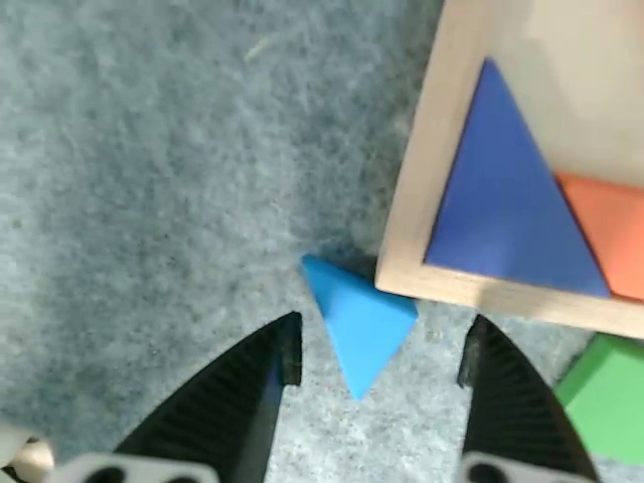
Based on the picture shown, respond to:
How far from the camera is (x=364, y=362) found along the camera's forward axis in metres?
0.13

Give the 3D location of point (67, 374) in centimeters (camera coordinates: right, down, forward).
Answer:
(-8.4, 4.2, 14.3)

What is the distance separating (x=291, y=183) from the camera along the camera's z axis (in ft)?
0.38

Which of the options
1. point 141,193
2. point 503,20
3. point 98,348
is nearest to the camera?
point 503,20

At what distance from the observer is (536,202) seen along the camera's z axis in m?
0.10

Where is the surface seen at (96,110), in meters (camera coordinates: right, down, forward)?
(-0.057, -0.032, 0.109)

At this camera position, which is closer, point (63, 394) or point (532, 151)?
point (532, 151)

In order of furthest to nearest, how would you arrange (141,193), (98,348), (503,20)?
(98,348) > (141,193) > (503,20)

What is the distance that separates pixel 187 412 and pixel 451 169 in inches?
2.96

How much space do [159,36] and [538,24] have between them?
8.3 cm

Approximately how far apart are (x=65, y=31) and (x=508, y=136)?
102 millimetres

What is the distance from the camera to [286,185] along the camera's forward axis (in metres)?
0.12

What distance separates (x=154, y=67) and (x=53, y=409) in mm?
116

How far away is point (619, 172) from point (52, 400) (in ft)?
0.58

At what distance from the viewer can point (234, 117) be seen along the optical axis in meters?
0.11

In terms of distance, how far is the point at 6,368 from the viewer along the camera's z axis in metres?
0.14

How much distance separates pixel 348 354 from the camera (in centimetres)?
12.7

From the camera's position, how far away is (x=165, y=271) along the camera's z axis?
0.13 metres

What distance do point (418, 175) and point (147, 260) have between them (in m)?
0.08

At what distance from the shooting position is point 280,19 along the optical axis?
0.327 feet

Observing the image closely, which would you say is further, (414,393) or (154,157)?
(414,393)

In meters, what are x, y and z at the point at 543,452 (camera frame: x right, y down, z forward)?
(0.036, 0.036, 0.078)

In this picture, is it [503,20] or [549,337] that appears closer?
[503,20]
